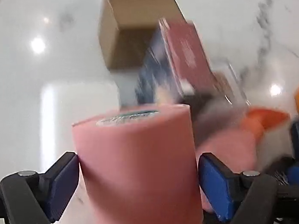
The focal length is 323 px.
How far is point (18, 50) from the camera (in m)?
0.278
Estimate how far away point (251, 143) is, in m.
0.230
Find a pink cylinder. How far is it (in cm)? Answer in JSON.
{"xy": [135, 153], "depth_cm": 11.9}
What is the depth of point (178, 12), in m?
0.262
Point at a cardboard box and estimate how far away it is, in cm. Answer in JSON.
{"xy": [135, 20], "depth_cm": 24.7}
